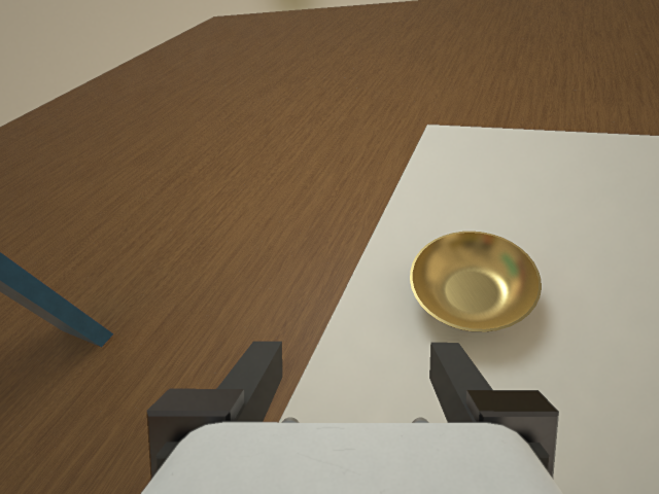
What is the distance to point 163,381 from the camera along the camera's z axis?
1276mm

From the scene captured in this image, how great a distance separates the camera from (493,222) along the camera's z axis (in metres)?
0.48

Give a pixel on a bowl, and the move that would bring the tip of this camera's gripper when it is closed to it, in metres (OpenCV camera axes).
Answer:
(476, 281), offset (0.174, -0.007, 0.262)

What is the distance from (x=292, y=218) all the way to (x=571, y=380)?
1.49 m

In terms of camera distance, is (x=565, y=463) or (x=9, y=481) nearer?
(x=565, y=463)

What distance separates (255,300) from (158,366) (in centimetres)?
40.4

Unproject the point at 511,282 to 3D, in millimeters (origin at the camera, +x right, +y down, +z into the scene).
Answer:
(224, 44, 401)

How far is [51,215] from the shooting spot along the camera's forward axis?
7.372 feet

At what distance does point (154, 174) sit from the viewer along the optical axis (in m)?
2.34

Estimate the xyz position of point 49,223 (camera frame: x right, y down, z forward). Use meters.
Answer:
(-1.596, -0.133, 2.185)

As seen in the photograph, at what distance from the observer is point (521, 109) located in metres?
1.96

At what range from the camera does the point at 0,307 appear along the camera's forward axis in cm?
175.9

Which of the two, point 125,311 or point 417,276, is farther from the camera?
point 125,311

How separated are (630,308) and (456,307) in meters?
0.19

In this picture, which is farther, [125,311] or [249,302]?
[125,311]

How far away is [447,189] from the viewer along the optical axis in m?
0.56

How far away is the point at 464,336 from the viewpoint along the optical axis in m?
0.38

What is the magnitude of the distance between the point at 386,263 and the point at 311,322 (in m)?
0.86
